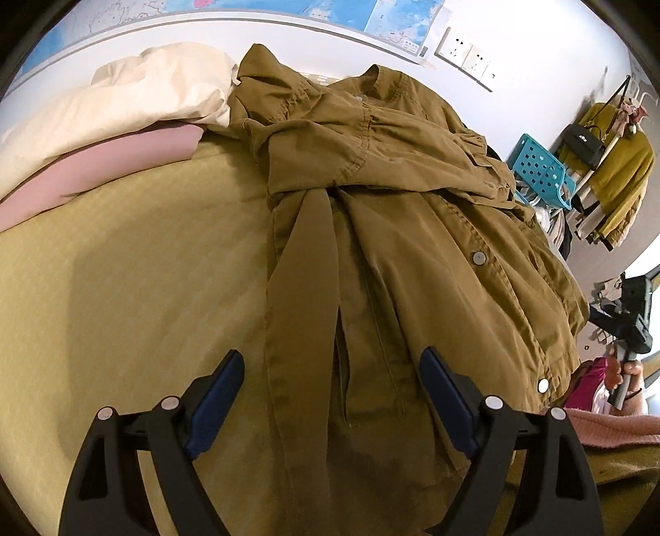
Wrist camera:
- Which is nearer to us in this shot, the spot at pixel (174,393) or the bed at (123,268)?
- the spot at pixel (174,393)
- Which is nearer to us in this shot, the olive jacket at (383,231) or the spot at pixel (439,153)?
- the olive jacket at (383,231)
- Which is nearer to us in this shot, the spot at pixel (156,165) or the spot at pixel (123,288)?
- the spot at pixel (123,288)
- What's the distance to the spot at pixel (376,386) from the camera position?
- about 11.1 cm
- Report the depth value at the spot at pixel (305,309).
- about 11.9 cm
